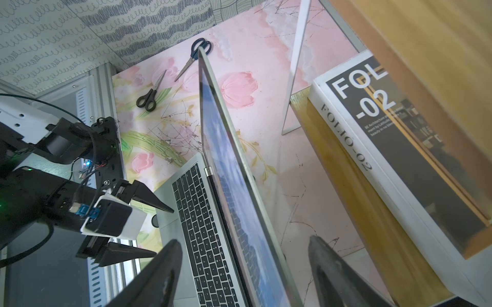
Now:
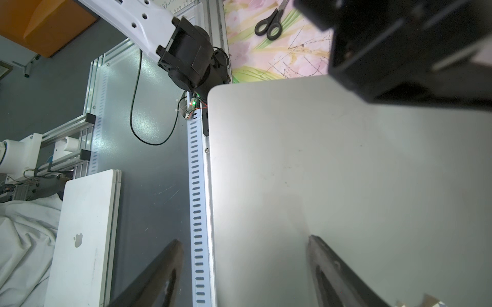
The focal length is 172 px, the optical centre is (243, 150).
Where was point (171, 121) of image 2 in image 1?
hidden
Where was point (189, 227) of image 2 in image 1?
[86, 273]
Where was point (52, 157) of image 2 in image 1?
out of view
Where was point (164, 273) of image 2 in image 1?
on the gripper
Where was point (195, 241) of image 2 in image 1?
[93, 283]
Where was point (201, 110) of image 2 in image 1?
[95, 169]
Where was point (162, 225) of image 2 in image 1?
[58, 281]
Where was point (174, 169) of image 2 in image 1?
hidden
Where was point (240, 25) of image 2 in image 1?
[126, 98]
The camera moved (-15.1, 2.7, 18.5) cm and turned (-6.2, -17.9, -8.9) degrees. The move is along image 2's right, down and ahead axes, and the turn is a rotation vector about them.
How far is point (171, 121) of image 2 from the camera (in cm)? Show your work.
Match in image 1: hidden, so can't triangulate
Depth ~ 44.3 cm
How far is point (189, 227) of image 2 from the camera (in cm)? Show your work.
Match in image 1: (86, 273)
Lens distortion: small, but non-square pixels can throw off triangulation
Depth ~ 35.3 cm
